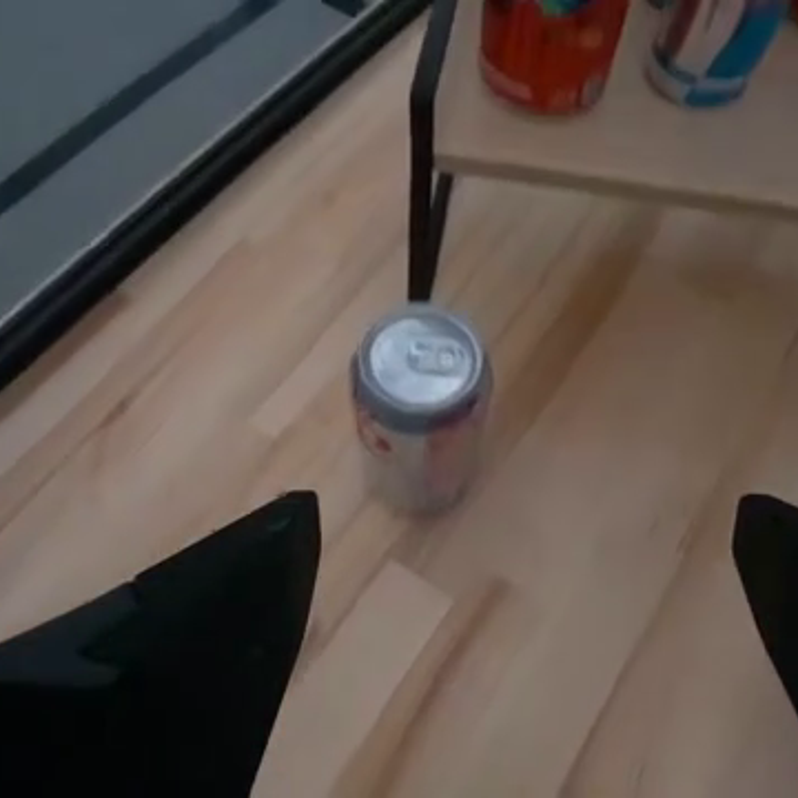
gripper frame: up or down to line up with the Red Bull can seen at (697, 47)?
To aim directly at the Red Bull can seen at (697, 47), the end effector must shift, in its own frame, up.
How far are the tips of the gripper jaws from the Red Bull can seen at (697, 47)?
The Red Bull can seen at (697, 47) is 302 millimeters away.
